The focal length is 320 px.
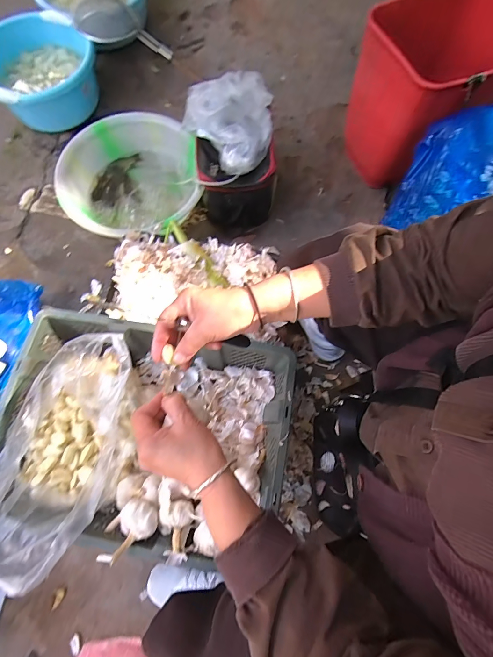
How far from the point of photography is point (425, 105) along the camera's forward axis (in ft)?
2.321

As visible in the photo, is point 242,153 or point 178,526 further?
point 242,153

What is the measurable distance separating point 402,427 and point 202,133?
2.554 ft

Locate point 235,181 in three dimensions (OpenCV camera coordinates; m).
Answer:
(-0.027, -0.367, 0.798)

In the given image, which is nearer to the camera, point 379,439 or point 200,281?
point 379,439

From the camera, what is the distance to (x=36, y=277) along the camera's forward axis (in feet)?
3.003

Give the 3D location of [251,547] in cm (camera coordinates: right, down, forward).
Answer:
(0.5, 19.1, 28.0)

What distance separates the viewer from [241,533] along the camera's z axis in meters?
0.286

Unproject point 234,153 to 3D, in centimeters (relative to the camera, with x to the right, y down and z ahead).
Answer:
(-2.8, -41.6, 76.3)

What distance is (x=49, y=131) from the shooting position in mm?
1046

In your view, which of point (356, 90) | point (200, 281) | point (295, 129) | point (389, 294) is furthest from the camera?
point (295, 129)

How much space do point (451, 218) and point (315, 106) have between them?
120.8 centimetres

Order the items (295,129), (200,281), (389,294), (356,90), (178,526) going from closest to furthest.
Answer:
(389,294)
(178,526)
(200,281)
(356,90)
(295,129)

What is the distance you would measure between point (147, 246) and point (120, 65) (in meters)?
0.793

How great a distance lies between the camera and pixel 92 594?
670mm

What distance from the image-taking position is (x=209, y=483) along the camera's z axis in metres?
0.301

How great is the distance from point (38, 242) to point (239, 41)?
1.044 metres

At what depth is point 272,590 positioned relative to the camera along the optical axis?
0.266m

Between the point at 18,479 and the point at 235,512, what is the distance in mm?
456

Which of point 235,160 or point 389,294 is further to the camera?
point 235,160

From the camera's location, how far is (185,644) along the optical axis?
0.362 meters

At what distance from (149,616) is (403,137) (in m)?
1.258

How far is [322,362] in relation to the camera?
825mm
